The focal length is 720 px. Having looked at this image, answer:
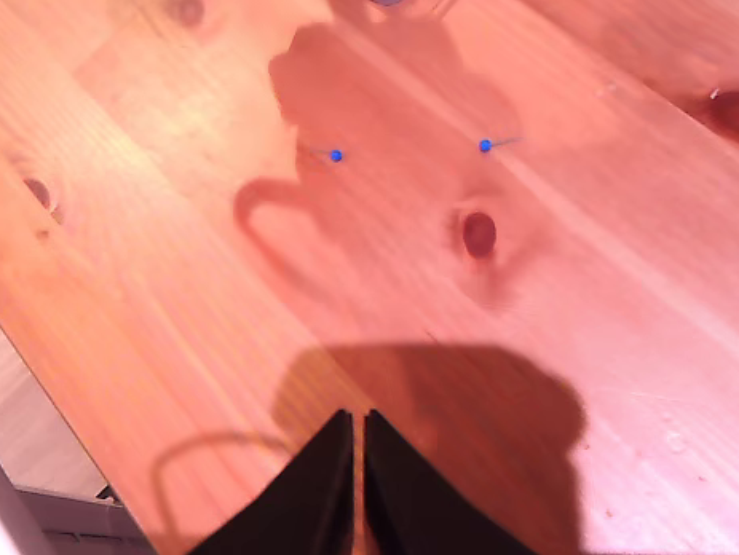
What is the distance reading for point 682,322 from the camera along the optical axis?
0.222m

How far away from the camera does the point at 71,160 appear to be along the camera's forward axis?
291mm

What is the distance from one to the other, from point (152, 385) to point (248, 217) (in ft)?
0.228

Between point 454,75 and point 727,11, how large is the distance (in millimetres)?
92

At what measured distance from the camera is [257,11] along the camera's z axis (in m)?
0.292

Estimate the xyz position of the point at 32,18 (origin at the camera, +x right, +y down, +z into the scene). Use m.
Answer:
(-0.150, -0.116, 0.320)

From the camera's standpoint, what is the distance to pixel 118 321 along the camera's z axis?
26.5 cm

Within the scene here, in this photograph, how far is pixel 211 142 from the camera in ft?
0.915

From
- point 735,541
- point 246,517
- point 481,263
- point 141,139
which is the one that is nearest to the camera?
point 246,517

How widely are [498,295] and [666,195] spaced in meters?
0.061

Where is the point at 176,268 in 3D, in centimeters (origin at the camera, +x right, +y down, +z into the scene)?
(-7.2, -0.3, 26.6)

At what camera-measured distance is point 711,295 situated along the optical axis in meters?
0.222

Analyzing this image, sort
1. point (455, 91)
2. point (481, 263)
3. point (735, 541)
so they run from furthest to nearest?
point (455, 91) > point (481, 263) > point (735, 541)

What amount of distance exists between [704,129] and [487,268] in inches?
3.23

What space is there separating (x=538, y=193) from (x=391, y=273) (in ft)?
0.183

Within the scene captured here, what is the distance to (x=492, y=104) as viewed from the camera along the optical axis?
25.7cm

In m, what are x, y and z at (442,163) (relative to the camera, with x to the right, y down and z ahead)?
(0.026, -0.040, 0.255)

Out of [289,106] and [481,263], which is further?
[289,106]

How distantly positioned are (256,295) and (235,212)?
3.4cm

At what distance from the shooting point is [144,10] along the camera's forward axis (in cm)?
30.6

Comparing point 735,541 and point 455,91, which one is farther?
point 455,91

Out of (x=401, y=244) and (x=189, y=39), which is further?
(x=189, y=39)

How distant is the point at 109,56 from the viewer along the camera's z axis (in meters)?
0.303
